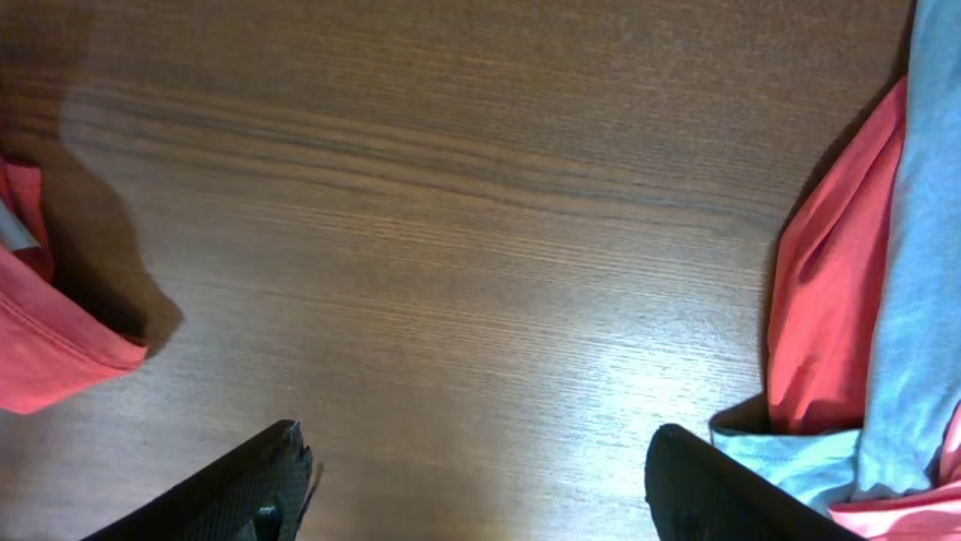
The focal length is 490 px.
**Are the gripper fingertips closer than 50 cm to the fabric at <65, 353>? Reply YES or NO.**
YES

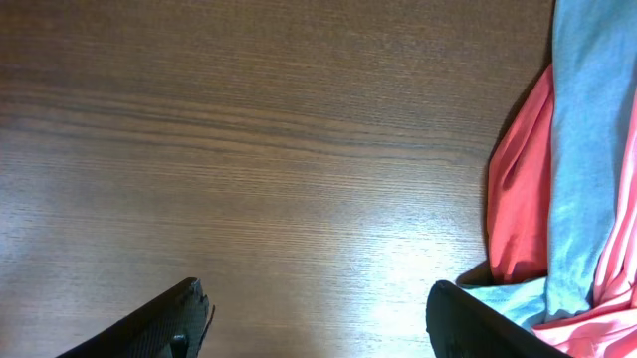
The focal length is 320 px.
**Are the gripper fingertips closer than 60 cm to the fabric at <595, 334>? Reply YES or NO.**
YES

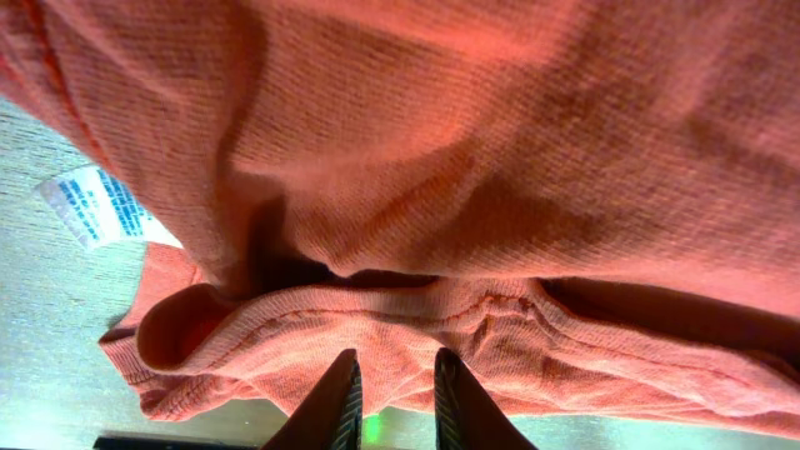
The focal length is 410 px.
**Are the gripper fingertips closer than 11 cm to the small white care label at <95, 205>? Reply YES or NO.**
YES

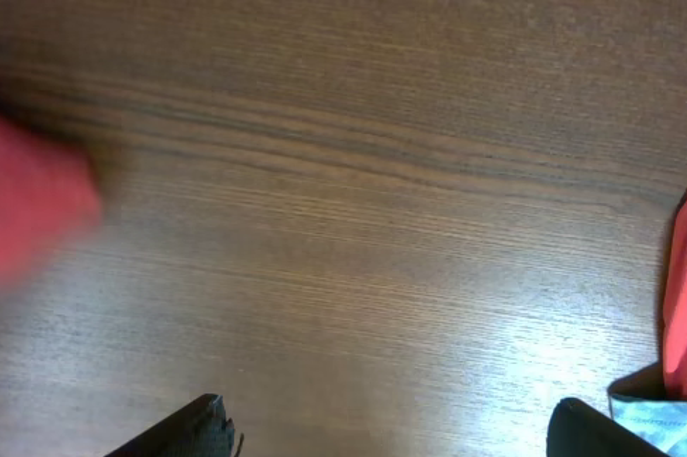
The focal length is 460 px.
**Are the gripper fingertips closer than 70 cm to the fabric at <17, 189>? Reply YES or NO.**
YES

